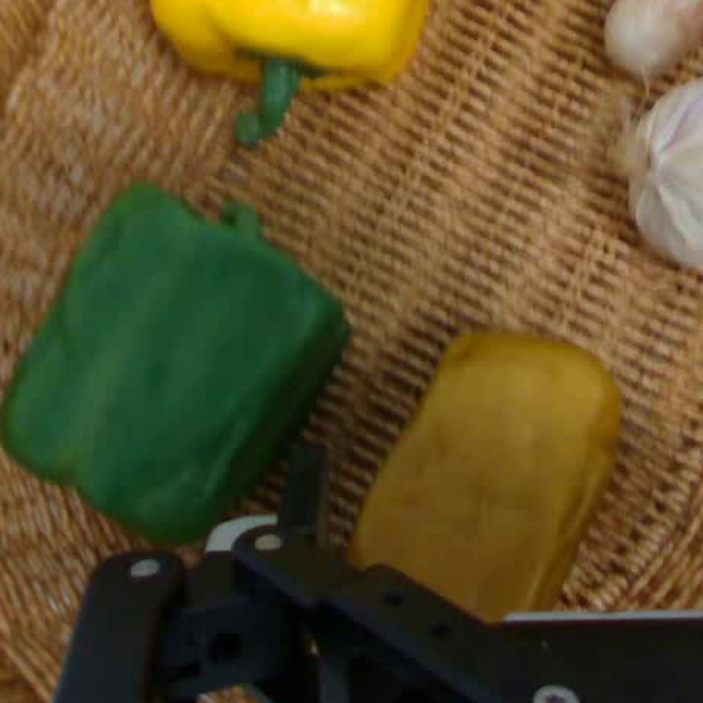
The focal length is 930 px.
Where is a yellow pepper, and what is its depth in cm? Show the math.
Location: (487, 492)
Opposite edges: (407, 430), (593, 510)
Apparent size = √((593 − 407)² + (510 − 430)²) = 202 px
Physical size ≈ 4.8 cm
Distance from the camera = focal length × physical size ÷ apparent size = 930 × 4.8 ÷ 202 = 22.1 cm
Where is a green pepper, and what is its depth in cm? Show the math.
Location: (187, 345)
Opposite edges: (95, 506), (257, 221)
Apparent size = √((257 − 95)² + (506 − 221)²) = 328 px
Physical size ≈ 8.2 cm
Distance from the camera = focal length × physical size ÷ apparent size = 930 × 8.2 ÷ 328 = 23.2 cm
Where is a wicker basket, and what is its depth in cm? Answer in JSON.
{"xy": [451, 198], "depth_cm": 28.6}
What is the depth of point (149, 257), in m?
0.23
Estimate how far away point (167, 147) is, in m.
0.29
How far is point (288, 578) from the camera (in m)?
0.13
